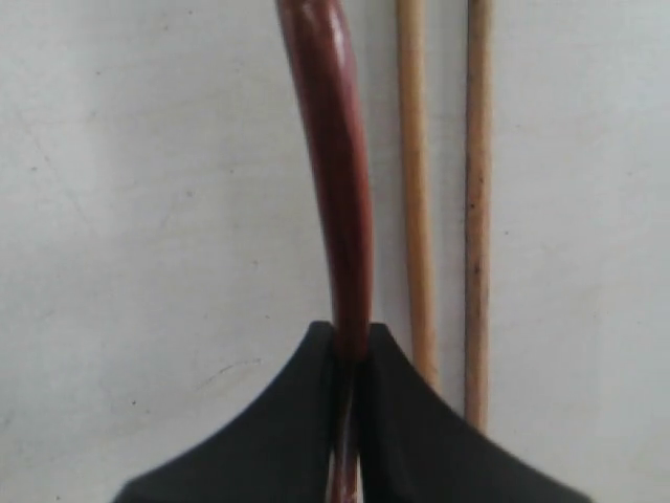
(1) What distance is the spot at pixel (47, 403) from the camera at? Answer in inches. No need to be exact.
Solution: 5 in
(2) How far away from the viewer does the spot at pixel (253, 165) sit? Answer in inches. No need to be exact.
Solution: 5 in
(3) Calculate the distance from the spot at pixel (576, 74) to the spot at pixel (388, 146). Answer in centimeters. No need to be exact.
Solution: 6 cm
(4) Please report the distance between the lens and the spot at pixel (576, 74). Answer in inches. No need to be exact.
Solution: 6 in
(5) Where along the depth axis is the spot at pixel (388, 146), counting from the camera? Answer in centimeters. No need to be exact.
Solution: 14 cm
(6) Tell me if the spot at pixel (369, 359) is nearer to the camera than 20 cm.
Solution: Yep
